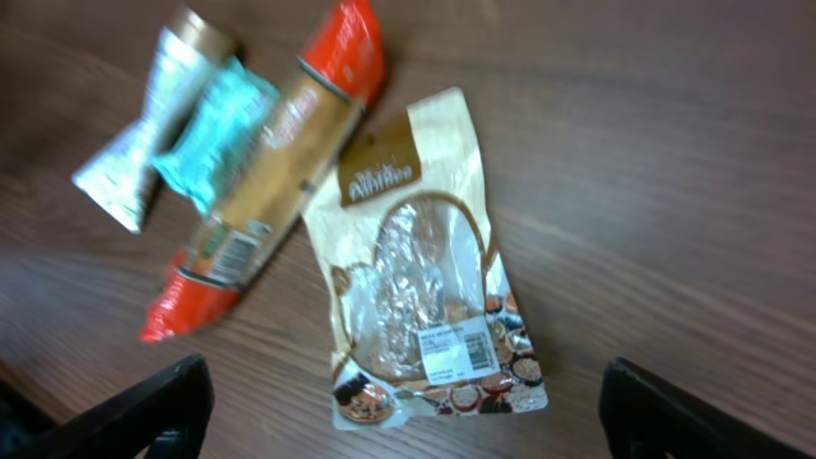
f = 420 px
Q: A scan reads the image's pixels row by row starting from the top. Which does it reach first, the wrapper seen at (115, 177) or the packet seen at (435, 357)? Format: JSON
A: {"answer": "the wrapper"}
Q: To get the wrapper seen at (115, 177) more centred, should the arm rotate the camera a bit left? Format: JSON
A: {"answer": "yes"}
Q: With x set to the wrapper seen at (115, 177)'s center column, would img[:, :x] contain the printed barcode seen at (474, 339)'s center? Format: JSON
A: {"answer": "no"}
